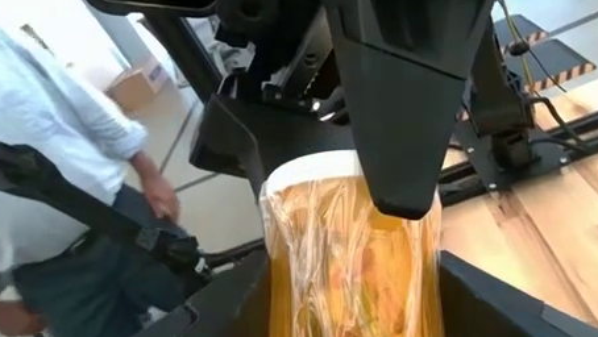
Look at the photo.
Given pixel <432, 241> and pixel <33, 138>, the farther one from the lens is pixel <33, 138>.
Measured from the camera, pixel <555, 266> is 0.524 m away.
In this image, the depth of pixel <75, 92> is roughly 0.878 m.
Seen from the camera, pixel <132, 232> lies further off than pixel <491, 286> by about 0.676 m.
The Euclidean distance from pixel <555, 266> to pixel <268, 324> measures 0.553 m.
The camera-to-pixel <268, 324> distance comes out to 0.092 m.
